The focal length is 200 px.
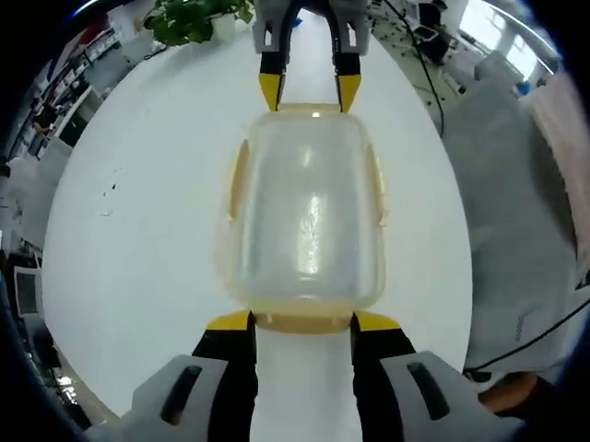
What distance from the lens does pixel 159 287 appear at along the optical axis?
0.604ft

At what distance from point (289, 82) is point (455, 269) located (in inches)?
15.73

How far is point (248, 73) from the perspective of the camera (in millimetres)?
311

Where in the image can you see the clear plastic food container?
(304, 221)

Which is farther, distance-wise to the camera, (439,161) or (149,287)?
(439,161)

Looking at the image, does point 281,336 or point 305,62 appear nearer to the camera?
point 281,336

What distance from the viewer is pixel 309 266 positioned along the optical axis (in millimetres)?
177

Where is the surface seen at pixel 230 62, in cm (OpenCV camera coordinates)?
(-17.4, -39.2, 33.9)

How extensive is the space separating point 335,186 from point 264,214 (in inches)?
3.08

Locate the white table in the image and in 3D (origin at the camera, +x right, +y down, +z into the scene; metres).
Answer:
(147, 230), at (-0.209, 0.014, 0.207)

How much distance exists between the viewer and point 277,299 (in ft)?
0.549

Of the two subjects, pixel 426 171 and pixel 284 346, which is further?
pixel 426 171

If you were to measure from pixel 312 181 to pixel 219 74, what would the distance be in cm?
36.7

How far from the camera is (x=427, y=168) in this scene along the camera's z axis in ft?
0.760

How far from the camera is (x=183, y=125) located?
26.5 centimetres

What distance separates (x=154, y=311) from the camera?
0.570 ft

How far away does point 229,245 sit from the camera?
0.659 feet

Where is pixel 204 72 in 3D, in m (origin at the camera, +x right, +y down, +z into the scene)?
(-0.237, -0.364, 0.331)

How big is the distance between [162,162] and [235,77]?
0.751 feet
